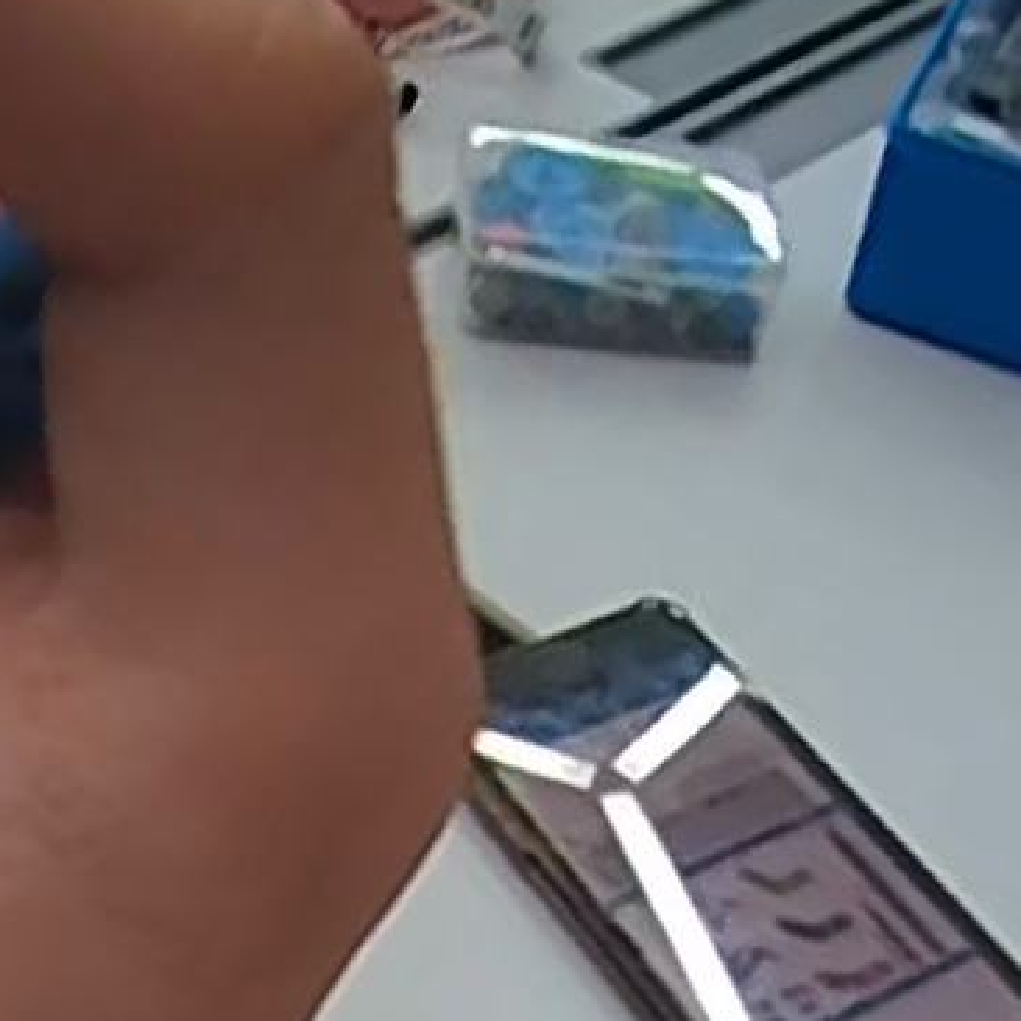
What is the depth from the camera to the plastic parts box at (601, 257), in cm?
68.3
